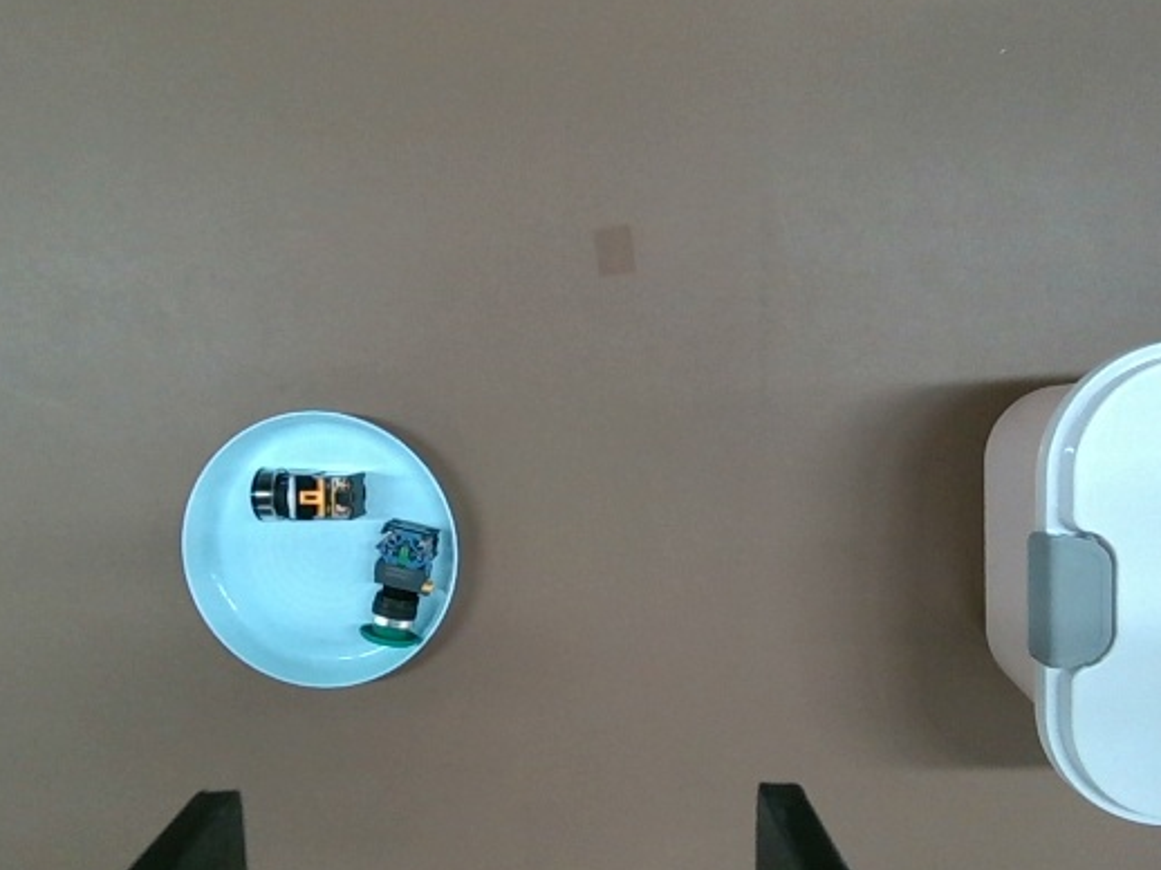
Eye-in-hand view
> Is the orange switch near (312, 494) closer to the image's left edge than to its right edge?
yes
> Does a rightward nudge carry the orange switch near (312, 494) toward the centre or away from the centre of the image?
toward the centre
